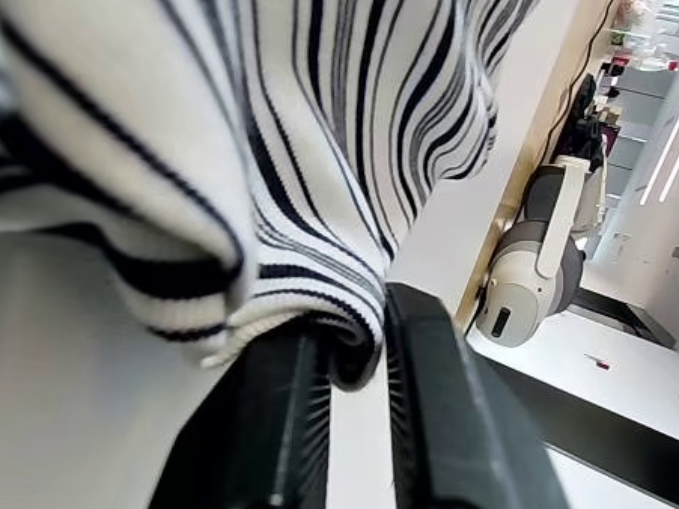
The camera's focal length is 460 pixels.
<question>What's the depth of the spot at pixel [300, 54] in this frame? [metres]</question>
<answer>0.081 metres</answer>
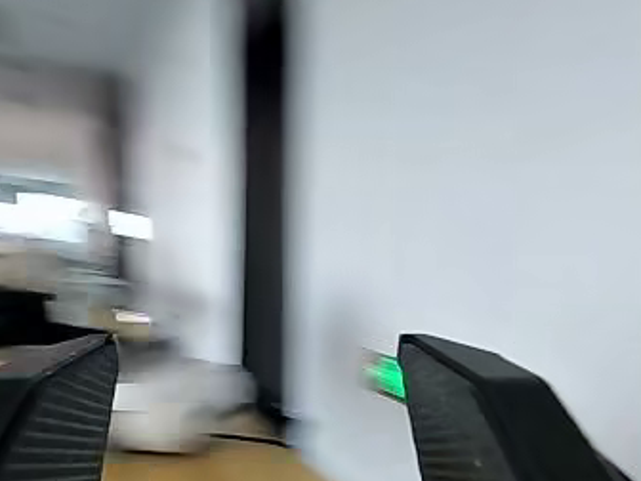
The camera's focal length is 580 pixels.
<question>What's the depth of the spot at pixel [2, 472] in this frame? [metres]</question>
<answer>0.059 metres</answer>
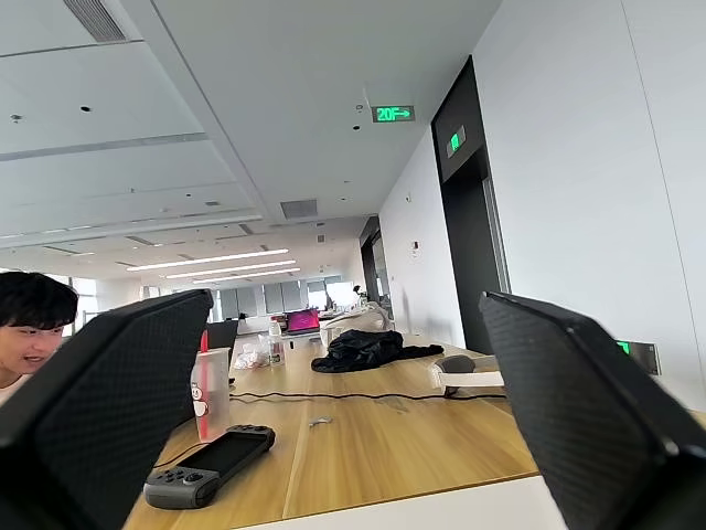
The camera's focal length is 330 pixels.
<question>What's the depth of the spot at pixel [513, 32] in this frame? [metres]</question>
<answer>1.763 metres</answer>
